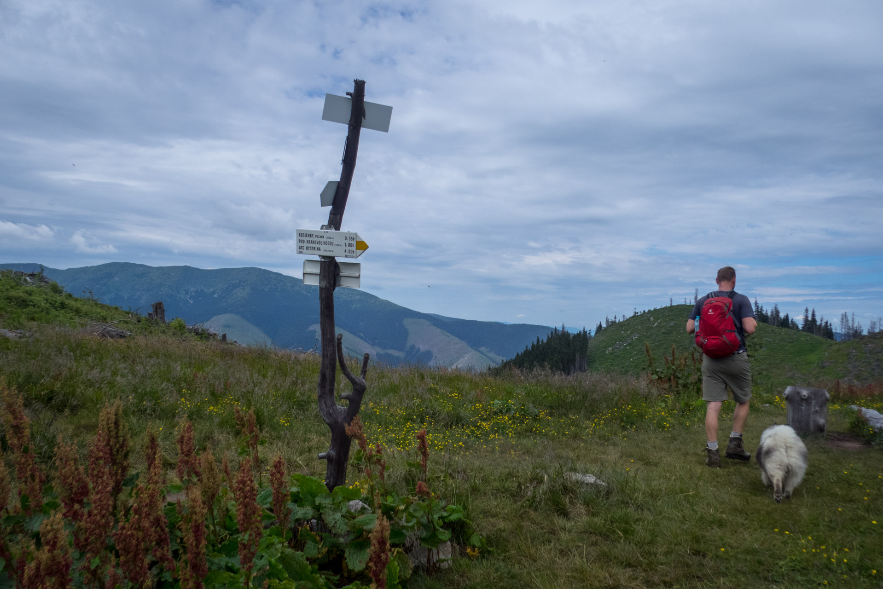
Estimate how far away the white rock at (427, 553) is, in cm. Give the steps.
Endpoints: (406, 551), (451, 551)
Real span ≈ 32.0 cm
Apparent span = 451 - 406 = 45 px
Focal length ≈ 460 px
Distance = focal length * real span / apparent span = 460 * 32.0 / 45 = 327.1 cm
